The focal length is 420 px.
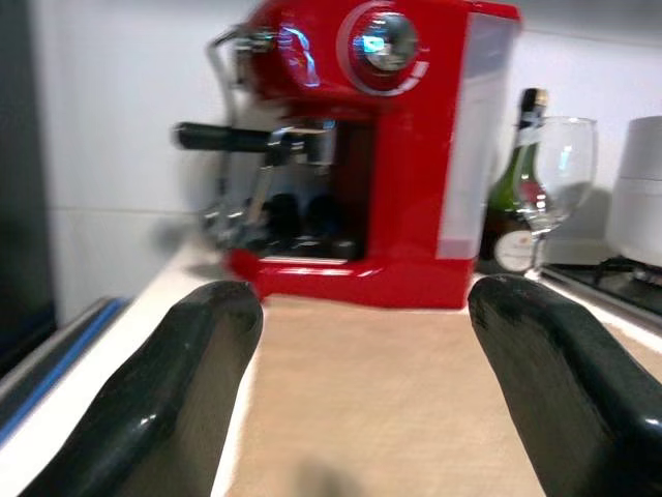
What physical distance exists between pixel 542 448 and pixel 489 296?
0.03m

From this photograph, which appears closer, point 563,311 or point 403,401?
point 563,311

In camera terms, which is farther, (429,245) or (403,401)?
(429,245)

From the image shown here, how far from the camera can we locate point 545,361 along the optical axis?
70 mm

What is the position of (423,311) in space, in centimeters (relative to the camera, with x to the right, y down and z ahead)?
(8.3, 5.9, 38.8)

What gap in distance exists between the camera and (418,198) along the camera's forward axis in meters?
0.37

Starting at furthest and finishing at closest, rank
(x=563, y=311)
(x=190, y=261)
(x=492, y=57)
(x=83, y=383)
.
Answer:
(x=190, y=261) → (x=492, y=57) → (x=83, y=383) → (x=563, y=311)

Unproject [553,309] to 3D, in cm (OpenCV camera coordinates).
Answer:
(3.9, 1.1, 7.4)

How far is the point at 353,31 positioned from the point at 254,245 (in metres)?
0.20

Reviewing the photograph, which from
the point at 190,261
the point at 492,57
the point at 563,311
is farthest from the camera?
the point at 190,261

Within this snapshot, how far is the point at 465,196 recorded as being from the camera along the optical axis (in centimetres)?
38.1

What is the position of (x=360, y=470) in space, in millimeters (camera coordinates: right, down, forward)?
(12, 97, 181)

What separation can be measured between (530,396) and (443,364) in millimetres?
219

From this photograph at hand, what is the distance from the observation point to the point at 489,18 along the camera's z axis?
0.34 m

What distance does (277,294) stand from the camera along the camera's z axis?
363 mm

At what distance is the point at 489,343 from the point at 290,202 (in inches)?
16.68

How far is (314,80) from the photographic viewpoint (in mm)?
328

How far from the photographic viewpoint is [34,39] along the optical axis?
1.525ft

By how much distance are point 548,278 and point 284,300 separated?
1.169ft

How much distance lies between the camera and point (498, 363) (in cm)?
9.1

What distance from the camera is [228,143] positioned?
408mm

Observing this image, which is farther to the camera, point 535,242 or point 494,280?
point 535,242

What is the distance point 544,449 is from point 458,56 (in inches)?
13.38
